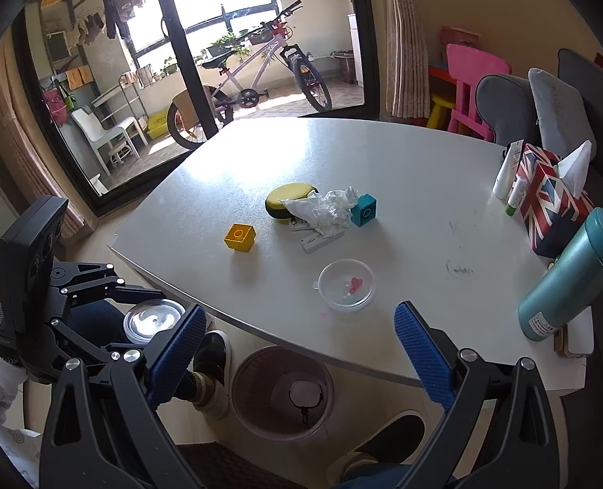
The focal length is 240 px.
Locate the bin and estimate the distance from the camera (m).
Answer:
(282,392), 0.570 m

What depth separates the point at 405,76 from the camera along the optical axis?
102.2cm

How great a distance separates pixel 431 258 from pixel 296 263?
0.558 ft

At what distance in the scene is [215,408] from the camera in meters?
0.517

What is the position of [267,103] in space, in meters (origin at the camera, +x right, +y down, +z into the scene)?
(-0.341, -1.411, 2.107)

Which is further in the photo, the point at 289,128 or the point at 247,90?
the point at 247,90

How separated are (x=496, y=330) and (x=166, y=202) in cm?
60.3

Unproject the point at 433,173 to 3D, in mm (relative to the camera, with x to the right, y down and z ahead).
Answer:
(233, -125, 369)

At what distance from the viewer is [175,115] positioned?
138.6 centimetres

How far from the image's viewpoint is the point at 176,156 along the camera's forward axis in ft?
4.458

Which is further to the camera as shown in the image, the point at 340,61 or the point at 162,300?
the point at 340,61

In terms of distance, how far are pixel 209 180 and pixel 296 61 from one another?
1439 mm

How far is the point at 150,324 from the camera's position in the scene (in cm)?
17.4

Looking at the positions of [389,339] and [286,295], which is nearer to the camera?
[389,339]

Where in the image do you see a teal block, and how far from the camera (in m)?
(364, 210), 0.306 m

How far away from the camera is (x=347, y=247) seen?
304mm

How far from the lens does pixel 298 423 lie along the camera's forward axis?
1.665 feet

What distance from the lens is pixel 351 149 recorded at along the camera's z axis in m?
0.453

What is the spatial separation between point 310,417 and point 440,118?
1.600 metres
